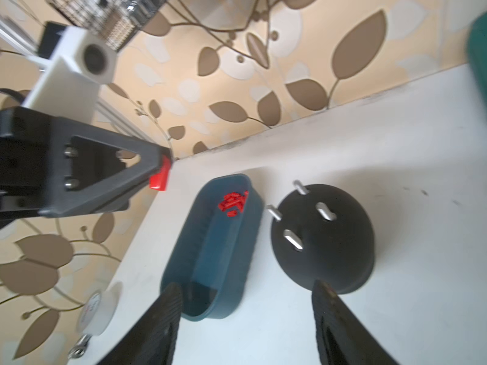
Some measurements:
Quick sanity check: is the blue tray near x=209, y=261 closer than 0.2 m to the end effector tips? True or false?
false

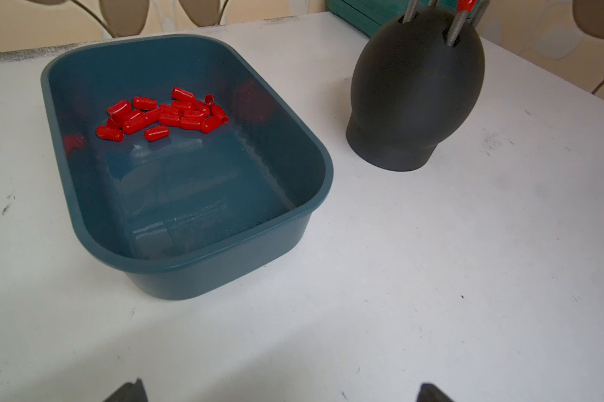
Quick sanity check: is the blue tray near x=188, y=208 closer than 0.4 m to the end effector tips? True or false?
true

